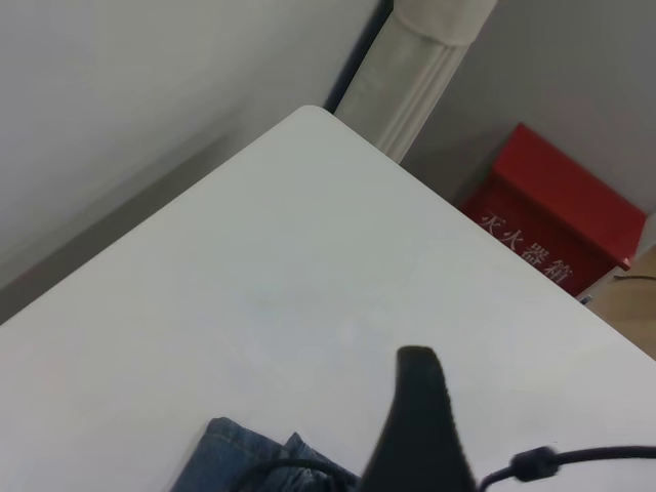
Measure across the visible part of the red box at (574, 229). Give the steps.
Actual size ≈ 36.8 cm
Edge pixels: (491, 168), (626, 267)
Apparent size = √((626 - 491)² + (267 - 168)²) = 167 px
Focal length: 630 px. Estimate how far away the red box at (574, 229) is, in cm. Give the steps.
Distance = focal length · actual size / apparent size = 630 · 36.8 / 167 = 138.8 cm
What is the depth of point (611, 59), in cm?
133.8
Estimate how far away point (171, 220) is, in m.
0.627
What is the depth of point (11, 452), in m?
0.444
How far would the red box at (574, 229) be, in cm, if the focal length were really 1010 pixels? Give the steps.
Distance = focal length · actual size / apparent size = 1010 · 36.8 / 167 = 222.6 cm
